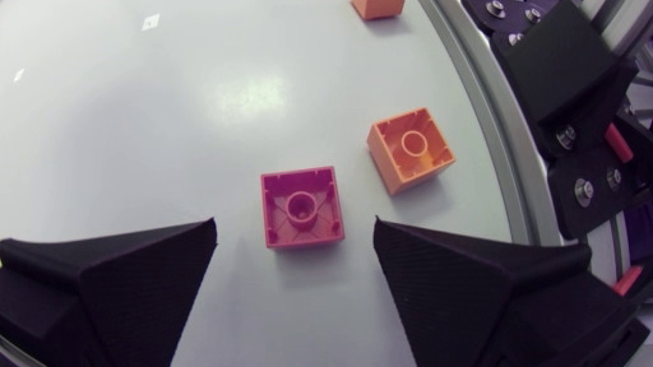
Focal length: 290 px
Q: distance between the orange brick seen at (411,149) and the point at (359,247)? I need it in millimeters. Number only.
54

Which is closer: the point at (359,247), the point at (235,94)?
point at (359,247)

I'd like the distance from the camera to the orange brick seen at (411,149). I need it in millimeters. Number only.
139

